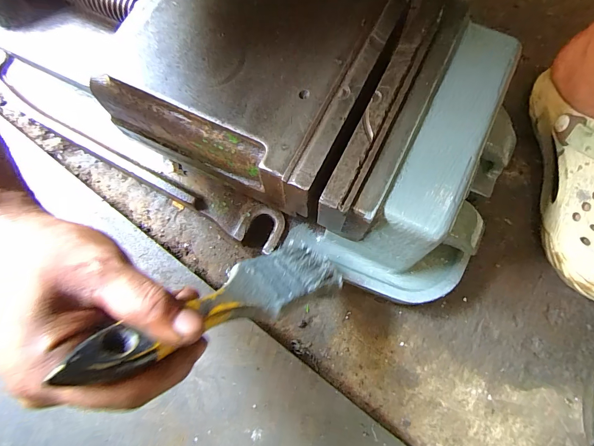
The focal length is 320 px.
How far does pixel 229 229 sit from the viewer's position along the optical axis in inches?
12.52

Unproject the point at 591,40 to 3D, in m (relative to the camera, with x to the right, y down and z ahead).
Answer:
(0.273, -0.170, 0.299)

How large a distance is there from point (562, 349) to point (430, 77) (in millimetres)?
283

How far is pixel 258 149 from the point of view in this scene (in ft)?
0.74

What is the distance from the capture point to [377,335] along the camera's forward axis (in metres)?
0.31

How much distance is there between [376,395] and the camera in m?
0.30

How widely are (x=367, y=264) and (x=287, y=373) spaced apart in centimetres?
12.4

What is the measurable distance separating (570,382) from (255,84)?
1.255 ft

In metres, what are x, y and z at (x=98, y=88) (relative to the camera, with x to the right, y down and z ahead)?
(-0.159, -0.108, 0.255)

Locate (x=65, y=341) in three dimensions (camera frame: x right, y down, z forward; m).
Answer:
(-0.097, 0.050, 0.133)

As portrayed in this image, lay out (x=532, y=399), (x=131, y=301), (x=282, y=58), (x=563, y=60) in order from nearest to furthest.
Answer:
(x=131, y=301)
(x=282, y=58)
(x=532, y=399)
(x=563, y=60)

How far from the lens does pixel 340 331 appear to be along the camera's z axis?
1.028 ft

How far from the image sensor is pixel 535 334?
309 mm

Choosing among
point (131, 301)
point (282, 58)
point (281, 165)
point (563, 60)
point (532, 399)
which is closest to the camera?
point (131, 301)

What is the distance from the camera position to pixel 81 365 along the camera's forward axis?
123mm

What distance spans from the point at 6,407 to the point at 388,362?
0.37m

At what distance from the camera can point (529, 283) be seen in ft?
1.06

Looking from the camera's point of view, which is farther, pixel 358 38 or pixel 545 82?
pixel 545 82

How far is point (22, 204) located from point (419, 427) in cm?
34.4

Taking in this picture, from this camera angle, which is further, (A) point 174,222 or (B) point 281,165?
(A) point 174,222

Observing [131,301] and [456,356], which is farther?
[456,356]

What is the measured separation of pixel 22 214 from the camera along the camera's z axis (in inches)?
6.23

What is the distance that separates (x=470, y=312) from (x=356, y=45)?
0.27 meters
